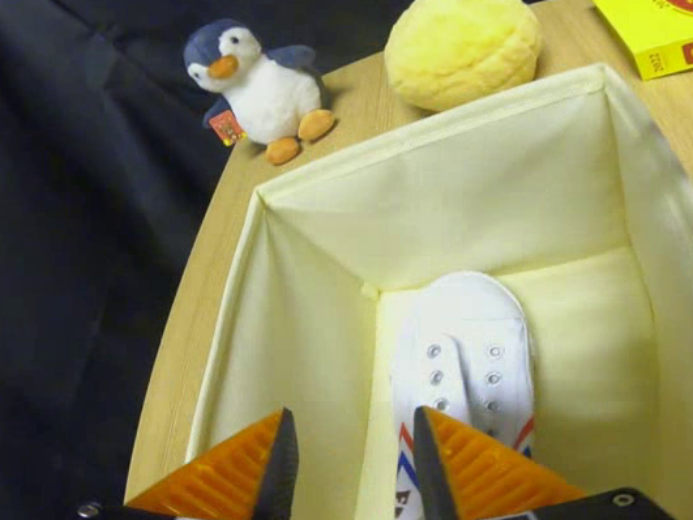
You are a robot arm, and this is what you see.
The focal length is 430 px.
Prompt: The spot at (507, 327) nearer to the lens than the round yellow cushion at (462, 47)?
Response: Yep.

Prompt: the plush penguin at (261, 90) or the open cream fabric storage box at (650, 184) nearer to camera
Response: The open cream fabric storage box.

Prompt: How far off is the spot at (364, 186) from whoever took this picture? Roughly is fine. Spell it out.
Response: Twenty-two centimetres.

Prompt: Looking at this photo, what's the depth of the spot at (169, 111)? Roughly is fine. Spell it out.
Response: Eighty-three centimetres.

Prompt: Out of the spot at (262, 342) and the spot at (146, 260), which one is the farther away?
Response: The spot at (146, 260).

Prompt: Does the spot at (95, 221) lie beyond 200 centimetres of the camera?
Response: Nope.

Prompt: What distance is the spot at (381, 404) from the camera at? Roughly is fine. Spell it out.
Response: Twenty-nine centimetres.

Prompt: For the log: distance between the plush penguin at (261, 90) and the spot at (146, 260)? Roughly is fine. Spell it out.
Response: Fifty-seven centimetres.

